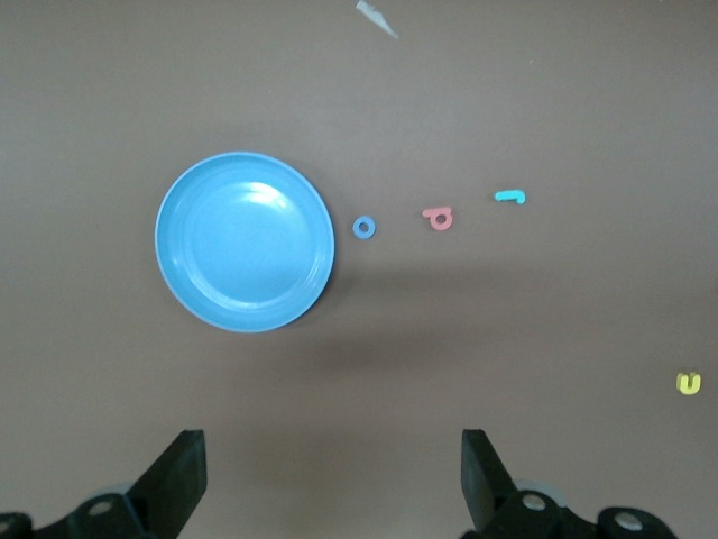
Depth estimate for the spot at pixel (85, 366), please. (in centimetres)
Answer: Depth: 52.9 cm.
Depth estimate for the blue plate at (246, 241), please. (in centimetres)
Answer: Depth: 49.4 cm.
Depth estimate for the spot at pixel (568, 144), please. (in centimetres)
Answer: Depth: 47.4 cm.
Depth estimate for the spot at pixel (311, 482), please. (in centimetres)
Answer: Depth: 55.2 cm.
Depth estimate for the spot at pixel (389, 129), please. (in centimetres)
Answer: Depth: 47.4 cm.
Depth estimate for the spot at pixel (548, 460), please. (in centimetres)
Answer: Depth: 54.2 cm.
